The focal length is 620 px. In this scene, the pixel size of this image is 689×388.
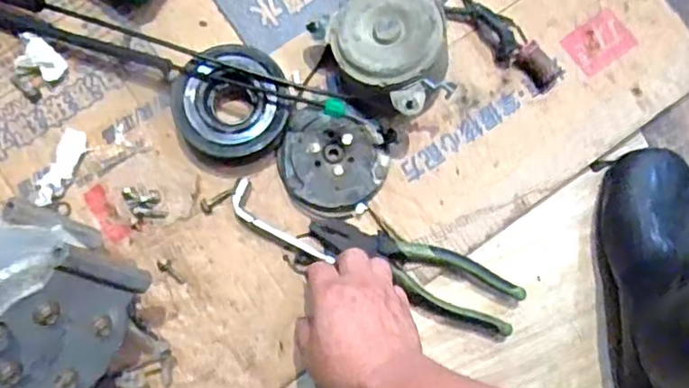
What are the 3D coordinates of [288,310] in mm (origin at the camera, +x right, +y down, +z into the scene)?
(-51, 106, 556)

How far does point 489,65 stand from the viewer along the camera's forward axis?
0.599 meters

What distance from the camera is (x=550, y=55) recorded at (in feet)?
1.976

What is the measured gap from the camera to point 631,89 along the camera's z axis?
59.0 cm

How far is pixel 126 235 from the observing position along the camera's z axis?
0.573m

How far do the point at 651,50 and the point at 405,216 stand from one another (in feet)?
0.950

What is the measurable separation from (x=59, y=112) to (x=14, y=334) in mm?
249

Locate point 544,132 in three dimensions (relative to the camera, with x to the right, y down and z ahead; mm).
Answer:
(190, -59, 585)

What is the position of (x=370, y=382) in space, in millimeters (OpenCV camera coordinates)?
(17, 125, 408)

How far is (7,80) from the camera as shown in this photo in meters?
0.586

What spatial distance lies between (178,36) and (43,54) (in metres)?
0.124

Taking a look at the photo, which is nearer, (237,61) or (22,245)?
(22,245)

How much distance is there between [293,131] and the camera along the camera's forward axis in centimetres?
57.8

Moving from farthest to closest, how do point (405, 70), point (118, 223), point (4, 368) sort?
1. point (118, 223)
2. point (405, 70)
3. point (4, 368)

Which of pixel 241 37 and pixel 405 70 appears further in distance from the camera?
pixel 241 37

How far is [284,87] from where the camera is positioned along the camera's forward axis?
0.564 m

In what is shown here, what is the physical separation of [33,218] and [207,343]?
18.1 centimetres

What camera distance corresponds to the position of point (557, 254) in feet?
1.914

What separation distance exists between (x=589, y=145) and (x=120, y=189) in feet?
1.448

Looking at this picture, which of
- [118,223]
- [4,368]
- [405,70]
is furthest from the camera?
[118,223]

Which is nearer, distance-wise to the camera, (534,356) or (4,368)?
(4,368)

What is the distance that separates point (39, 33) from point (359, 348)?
425mm

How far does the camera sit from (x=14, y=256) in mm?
447
